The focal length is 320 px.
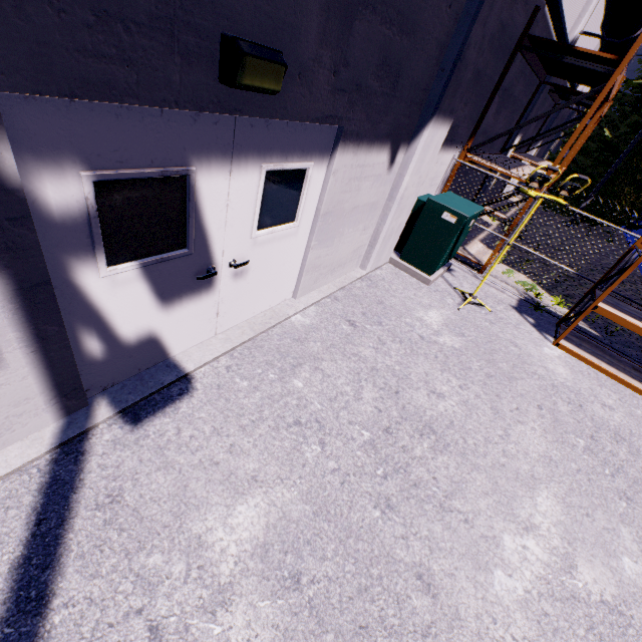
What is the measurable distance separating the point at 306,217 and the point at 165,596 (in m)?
3.92

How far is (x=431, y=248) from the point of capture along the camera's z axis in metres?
6.67

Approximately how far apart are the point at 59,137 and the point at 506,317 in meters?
7.42

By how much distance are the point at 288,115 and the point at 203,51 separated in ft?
3.18

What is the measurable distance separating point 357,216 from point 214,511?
438 cm

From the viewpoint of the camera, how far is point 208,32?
2.03 m

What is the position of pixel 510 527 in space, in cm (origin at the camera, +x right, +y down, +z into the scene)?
(194, 212, 330)

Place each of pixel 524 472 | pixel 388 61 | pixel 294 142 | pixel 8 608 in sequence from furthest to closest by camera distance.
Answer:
pixel 524 472 > pixel 388 61 > pixel 294 142 > pixel 8 608

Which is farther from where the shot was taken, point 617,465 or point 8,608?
point 617,465

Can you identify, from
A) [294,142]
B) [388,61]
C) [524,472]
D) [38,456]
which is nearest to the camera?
[38,456]

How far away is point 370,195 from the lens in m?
5.12

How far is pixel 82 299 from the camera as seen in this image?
8.09ft

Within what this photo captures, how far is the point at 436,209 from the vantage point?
6.32m

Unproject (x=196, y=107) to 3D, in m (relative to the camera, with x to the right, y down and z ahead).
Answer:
(-0.87, -1.48, 2.23)

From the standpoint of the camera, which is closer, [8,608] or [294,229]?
[8,608]

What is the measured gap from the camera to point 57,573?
7.14ft

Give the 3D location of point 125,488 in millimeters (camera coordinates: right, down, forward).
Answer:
(-1612, 1380, 2652)

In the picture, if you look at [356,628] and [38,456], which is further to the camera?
[38,456]

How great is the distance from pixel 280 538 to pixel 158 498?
1.06m

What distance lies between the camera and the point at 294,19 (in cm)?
243

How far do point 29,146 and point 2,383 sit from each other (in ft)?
5.34

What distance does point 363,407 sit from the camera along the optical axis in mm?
3955

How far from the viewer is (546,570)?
3072 mm
